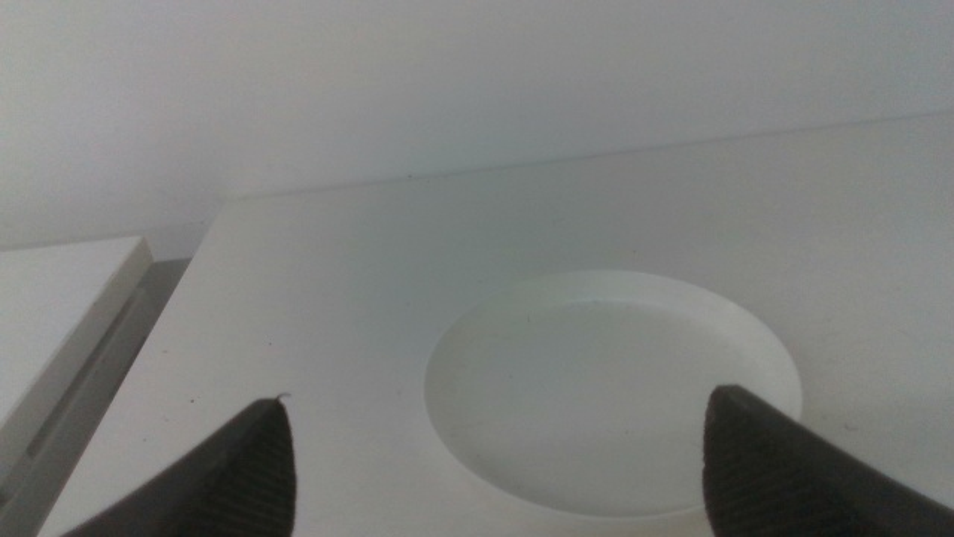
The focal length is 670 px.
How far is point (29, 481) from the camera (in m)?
0.382
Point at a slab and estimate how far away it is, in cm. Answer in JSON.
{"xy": [61, 312], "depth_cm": 46.8}
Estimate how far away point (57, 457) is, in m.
0.407
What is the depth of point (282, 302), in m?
0.457
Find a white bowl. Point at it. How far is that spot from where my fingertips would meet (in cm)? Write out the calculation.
Where the fingertips would meet: at (505, 434), depth ~ 11.9 cm
White bowl: at (611, 390), depth ~ 34.8 cm
Forward = object depth - fingertip depth = 34.8 - 11.9 = 22.9 cm
Right of the fingertips ~ 6.2 cm
Down from the fingertips ~ 3.2 cm
Straight-line distance = sqrt(forward**2 + right**2 + down**2) = sqrt(22.9**2 + 6.2**2 + 3.2**2) = 23.9 cm
